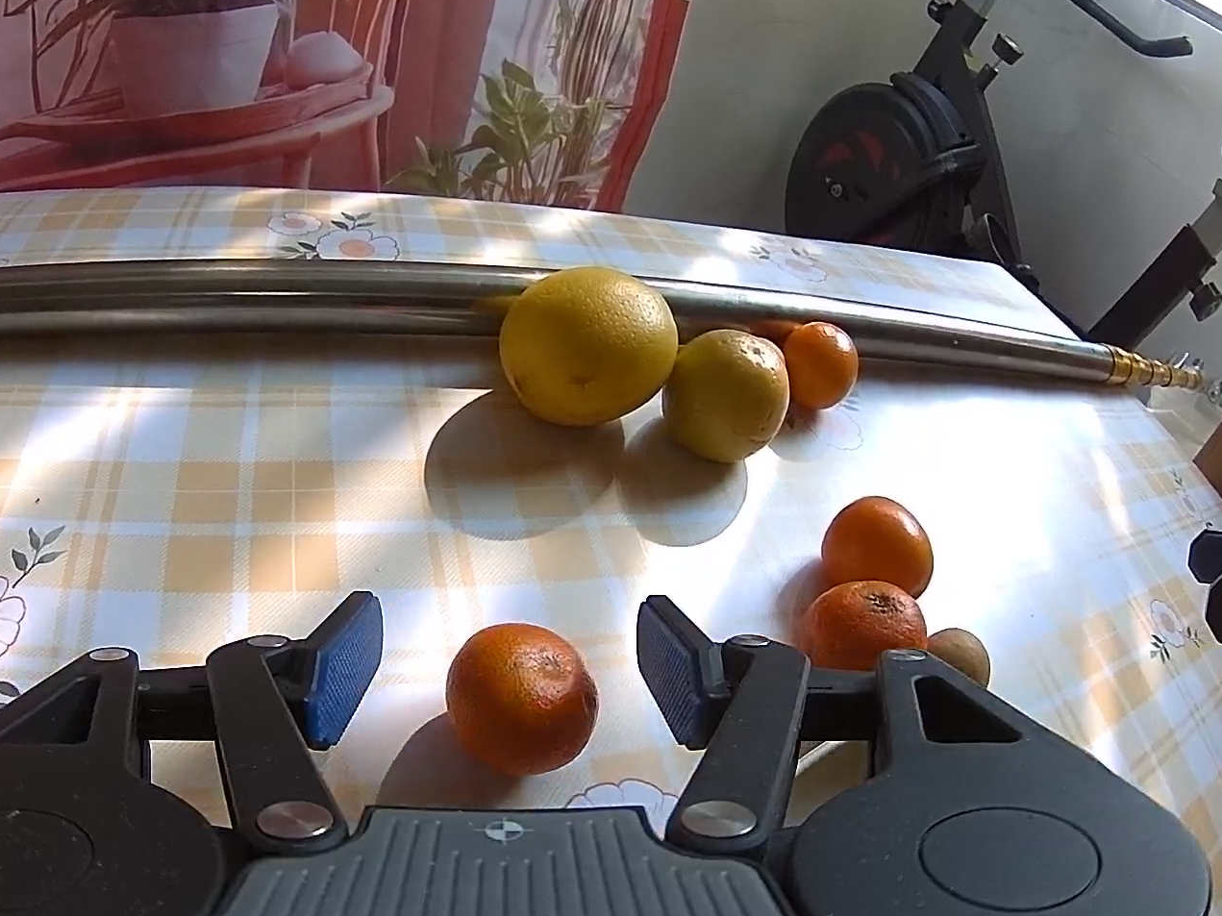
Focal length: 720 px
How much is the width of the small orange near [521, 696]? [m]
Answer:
0.031 m.
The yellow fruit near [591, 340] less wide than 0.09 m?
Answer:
Yes.
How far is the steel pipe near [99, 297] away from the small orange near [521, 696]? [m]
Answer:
0.198 m.
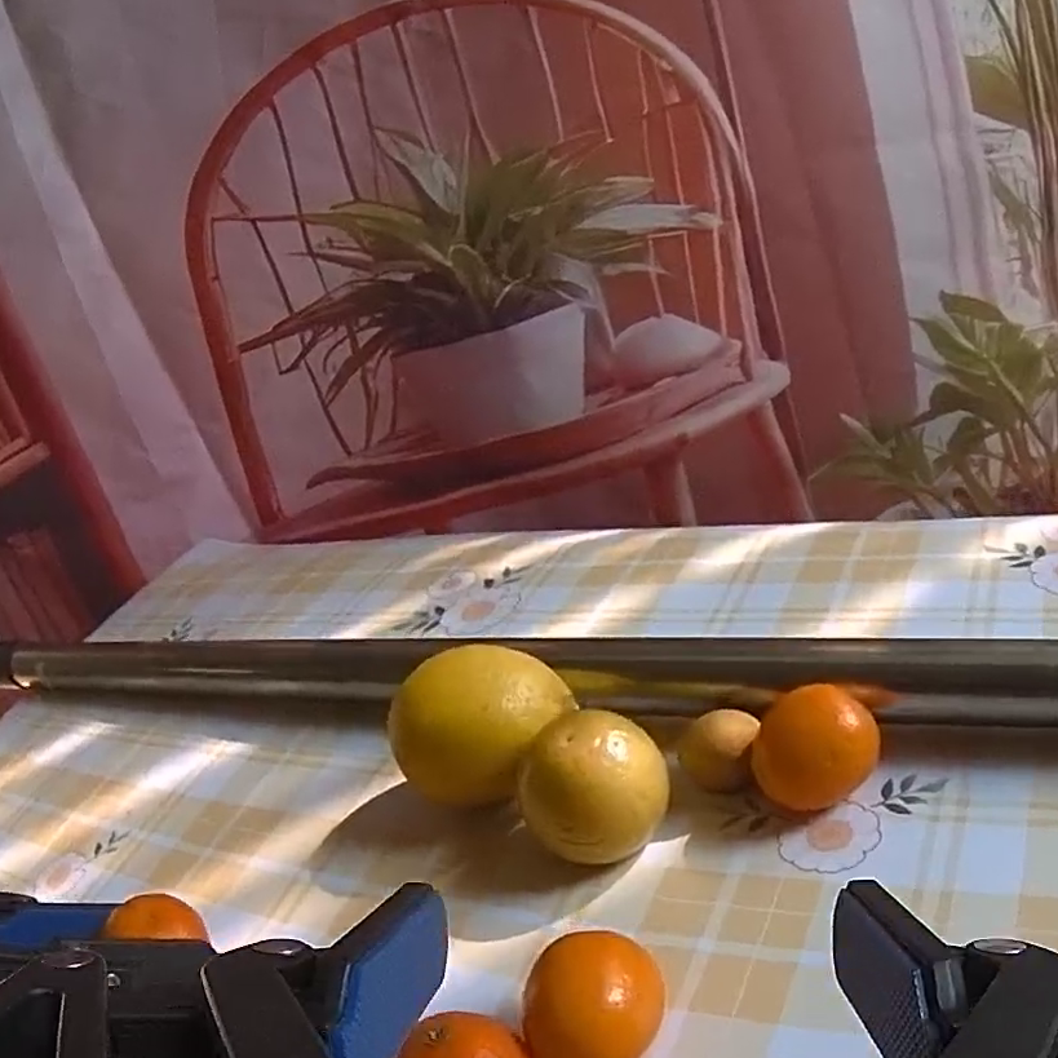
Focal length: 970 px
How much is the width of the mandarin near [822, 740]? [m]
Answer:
0.040 m.
